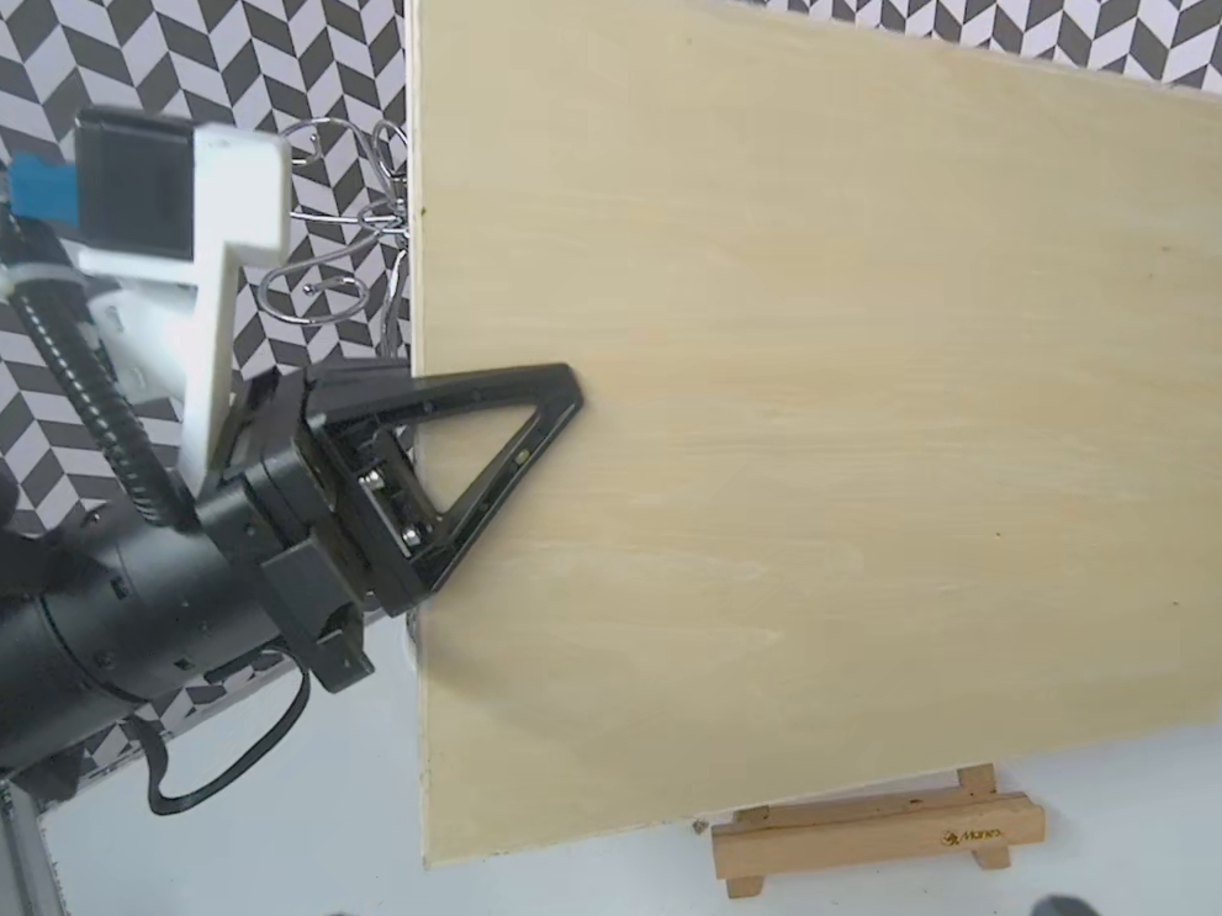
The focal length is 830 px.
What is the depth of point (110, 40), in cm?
50.7
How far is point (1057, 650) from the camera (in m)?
0.38
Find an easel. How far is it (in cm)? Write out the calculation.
Location: (978, 820)
Endpoints: (713, 848), (1044, 810)
Size in the image = √((1044 − 713)² + (848 − 810)²) = 333 px
Real size ≈ 19.5 cm
Distance = focal length × real size ÷ size in the image = 830 × 19.5 ÷ 333 = 48.6 cm
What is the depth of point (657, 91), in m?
0.24
